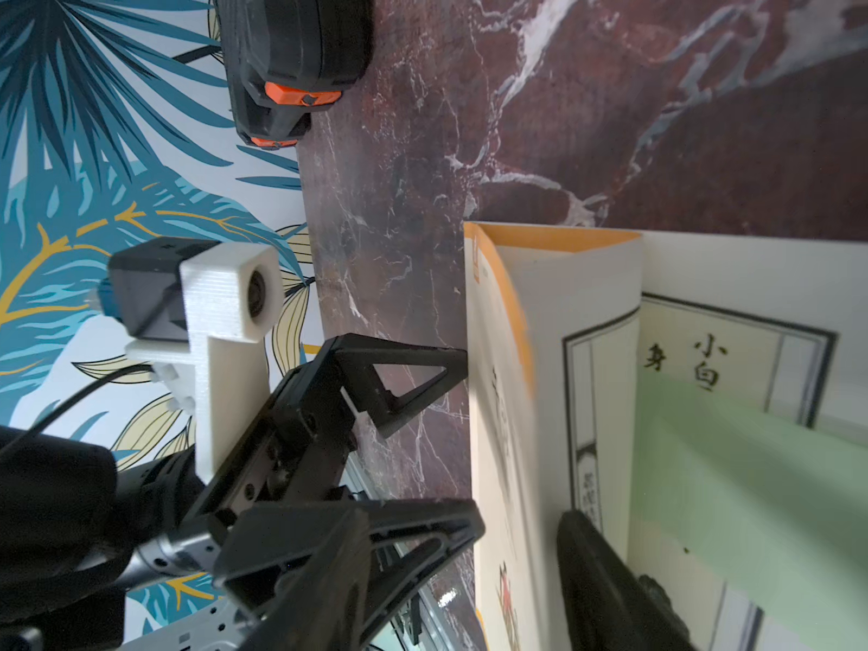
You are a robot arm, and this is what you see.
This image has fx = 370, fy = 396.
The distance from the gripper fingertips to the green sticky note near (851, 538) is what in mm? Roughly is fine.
89 mm.
